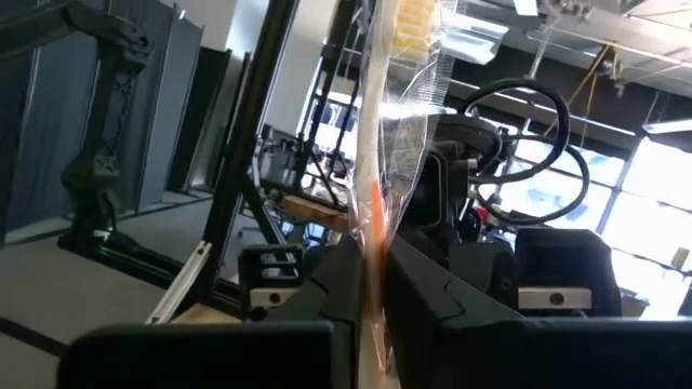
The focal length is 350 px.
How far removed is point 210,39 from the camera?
3401mm

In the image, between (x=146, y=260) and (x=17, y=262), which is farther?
(x=17, y=262)

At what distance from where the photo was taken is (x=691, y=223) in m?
3.63

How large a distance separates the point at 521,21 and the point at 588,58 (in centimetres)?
91.9

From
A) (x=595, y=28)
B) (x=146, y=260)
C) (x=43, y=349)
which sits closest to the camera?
(x=146, y=260)

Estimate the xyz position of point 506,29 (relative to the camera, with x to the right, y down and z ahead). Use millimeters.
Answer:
(1703, -1694, 3662)

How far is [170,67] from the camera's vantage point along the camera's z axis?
2939 mm

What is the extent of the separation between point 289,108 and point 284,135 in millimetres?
1220

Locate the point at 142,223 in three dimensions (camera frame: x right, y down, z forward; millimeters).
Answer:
(-1646, 260, 2855)

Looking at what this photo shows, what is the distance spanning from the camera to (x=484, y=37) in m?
3.71

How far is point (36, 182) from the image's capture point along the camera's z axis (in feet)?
6.76

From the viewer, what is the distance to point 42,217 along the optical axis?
2.17 metres

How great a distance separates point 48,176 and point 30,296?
813 millimetres

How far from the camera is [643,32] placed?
3.25m

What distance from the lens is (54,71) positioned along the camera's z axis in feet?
6.50

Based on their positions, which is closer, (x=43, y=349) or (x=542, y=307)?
(x=542, y=307)
